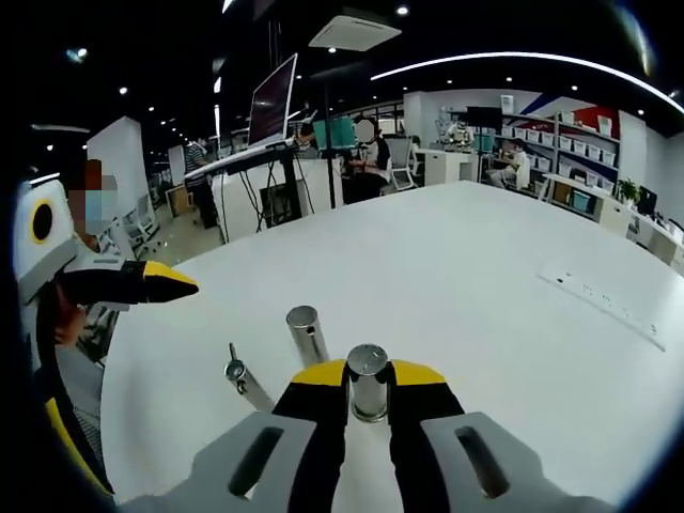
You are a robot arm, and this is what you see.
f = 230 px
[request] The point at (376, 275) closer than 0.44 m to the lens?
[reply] yes
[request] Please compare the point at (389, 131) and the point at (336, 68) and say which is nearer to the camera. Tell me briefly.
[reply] It's the point at (336, 68).
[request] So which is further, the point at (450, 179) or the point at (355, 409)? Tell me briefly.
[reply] I'd go with the point at (450, 179).
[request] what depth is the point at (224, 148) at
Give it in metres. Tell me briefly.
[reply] 3.36 m.
